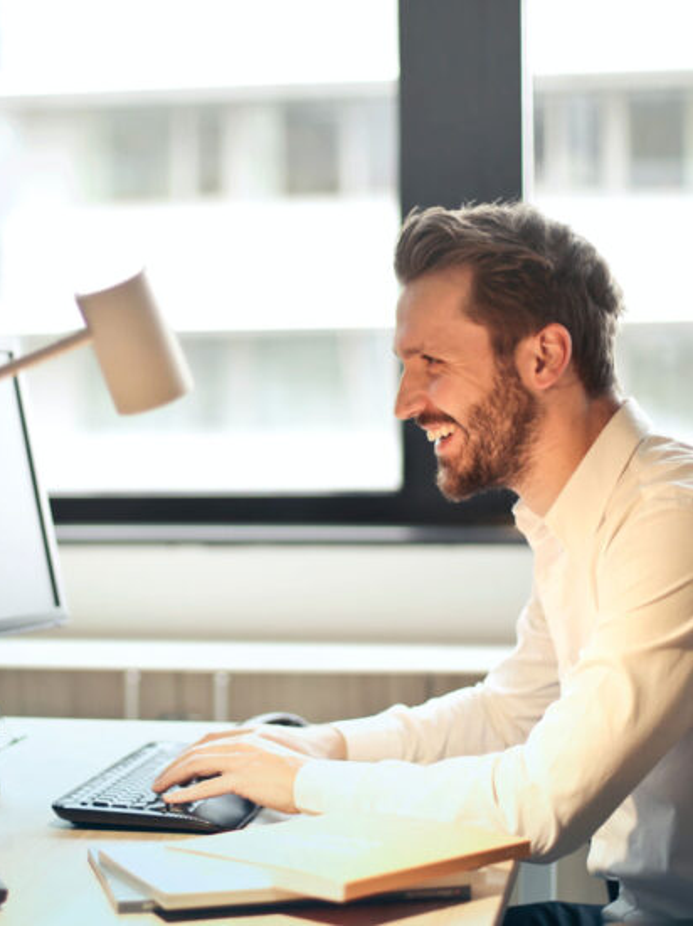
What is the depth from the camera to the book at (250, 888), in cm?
113.0
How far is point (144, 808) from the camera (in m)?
1.377
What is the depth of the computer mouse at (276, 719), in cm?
172.1
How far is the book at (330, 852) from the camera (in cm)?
115.7
